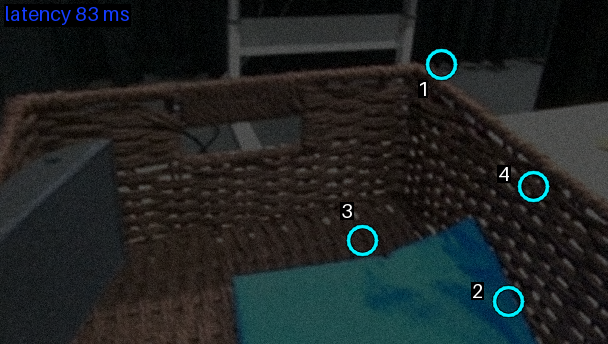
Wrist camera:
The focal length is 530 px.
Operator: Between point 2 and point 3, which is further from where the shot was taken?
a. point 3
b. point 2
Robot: a. point 3
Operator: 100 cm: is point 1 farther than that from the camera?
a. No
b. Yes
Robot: b. Yes
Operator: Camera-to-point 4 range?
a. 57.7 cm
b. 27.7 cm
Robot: b. 27.7 cm
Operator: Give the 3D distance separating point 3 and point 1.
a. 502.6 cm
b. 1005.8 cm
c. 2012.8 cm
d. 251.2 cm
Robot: d. 251.2 cm
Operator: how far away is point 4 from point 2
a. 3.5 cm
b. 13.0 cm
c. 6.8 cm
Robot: c. 6.8 cm
